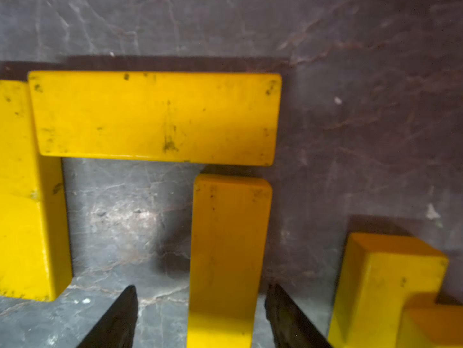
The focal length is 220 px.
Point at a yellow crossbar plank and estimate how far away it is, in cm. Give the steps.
Position in the image: (155, 117)
Edges: (33, 116), (277, 120)
Apparent size = √((277 - 33)² + (120 - 116)²) = 244 px
Physical size ≈ 9.2 cm
Depth = focal length · physical size / apparent size = 220 · 9.2 / 244 = 8.3 cm
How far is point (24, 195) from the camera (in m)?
0.091
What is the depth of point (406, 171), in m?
0.092
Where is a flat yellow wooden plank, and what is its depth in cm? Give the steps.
Position in the image: (226, 242)
Edges: (189, 273), (260, 279)
Apparent size = √((260 - 189)² + (279 - 273)²) = 71 px
Physical size ≈ 3.0 cm
Depth = focal length · physical size / apparent size = 220 · 3.0 / 71 = 9.3 cm
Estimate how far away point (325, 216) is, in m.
0.098
